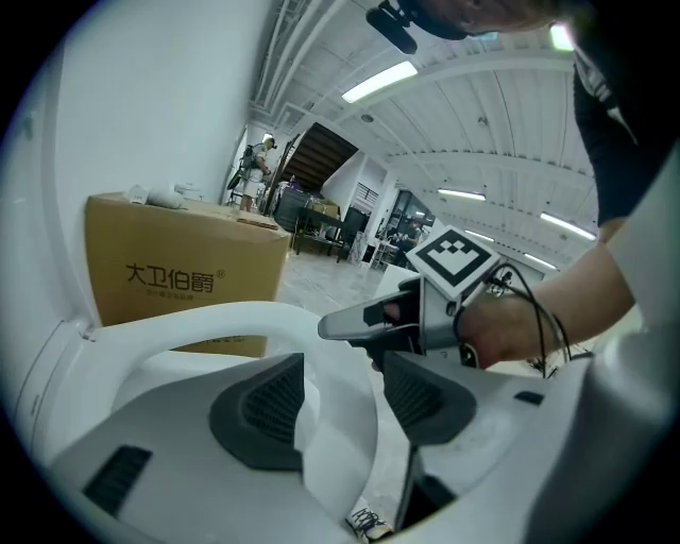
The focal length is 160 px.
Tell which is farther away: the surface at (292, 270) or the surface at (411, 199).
the surface at (411, 199)
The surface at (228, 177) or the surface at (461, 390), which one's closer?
the surface at (461, 390)
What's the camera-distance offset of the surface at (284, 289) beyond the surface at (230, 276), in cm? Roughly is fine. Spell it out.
one hundred one centimetres
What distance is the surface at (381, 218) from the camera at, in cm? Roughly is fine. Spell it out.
four hundred two centimetres
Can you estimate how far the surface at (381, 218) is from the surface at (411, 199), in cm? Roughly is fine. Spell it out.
one hundred sixty-two centimetres
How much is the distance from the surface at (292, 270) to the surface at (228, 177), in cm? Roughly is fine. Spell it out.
three hundred fifteen centimetres
